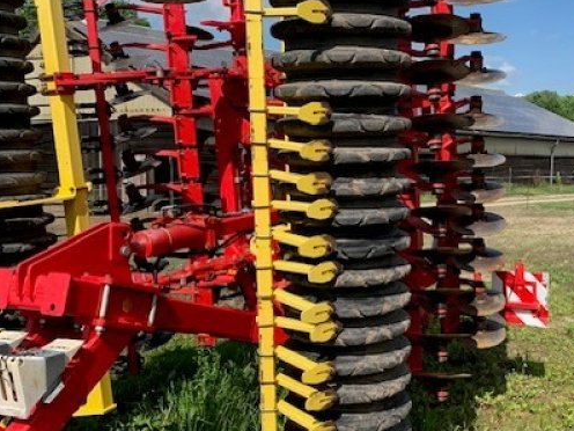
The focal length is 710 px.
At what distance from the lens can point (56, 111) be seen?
4908 millimetres

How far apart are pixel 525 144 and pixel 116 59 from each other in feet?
118

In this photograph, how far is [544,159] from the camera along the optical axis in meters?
41.7

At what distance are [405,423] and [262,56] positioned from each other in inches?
72.6

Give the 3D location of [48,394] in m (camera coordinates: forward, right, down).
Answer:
(2.45, -0.80, 0.60)

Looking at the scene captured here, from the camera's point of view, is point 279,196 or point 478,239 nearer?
point 279,196

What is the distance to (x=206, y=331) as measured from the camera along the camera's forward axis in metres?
3.54

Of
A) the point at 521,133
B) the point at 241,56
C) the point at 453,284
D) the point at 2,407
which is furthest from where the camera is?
the point at 521,133

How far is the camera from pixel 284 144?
3155mm

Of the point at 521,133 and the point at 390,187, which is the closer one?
the point at 390,187

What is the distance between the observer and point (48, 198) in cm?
478

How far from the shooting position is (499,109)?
40.8 m

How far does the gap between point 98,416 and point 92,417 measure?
5 centimetres

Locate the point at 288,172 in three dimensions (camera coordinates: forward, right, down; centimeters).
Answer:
(332, 1, -20)

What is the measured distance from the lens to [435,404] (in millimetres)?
4991

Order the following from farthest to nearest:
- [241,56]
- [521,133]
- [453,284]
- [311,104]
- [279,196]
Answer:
[521,133]
[241,56]
[453,284]
[279,196]
[311,104]

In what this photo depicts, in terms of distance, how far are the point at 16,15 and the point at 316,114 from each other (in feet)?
9.03

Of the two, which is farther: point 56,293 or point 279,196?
point 279,196

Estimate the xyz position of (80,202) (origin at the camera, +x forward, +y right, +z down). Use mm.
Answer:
(4893, -1370, -86)

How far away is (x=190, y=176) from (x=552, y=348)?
3810 mm

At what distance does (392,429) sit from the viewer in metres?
3.30

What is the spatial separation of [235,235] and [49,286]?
6.23 ft

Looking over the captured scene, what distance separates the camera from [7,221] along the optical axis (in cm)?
477
